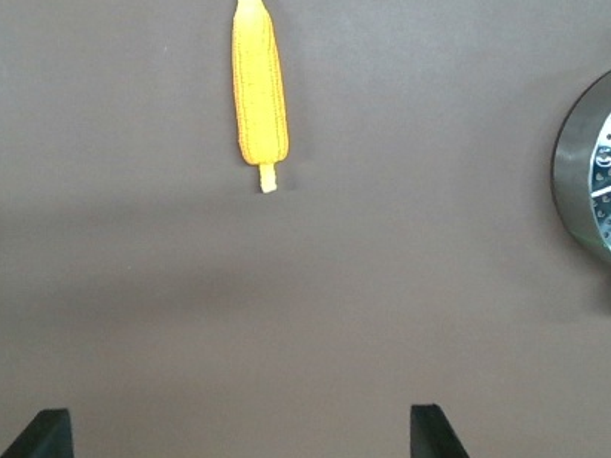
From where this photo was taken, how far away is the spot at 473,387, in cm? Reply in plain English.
From the lens, the spot at 473,387 is about 67.1 centimetres away.
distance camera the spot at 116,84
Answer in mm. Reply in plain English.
Looking through the camera, the spot at 116,84 is about 591 millimetres away.
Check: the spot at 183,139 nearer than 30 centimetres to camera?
Nope.
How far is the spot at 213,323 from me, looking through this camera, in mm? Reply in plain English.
Along the camera's viewing axis, the spot at 213,323 is 649 millimetres out.
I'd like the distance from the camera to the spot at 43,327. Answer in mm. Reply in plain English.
The distance between the lens and the spot at 43,327 is 646 millimetres.
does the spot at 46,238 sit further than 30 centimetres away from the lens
Yep.
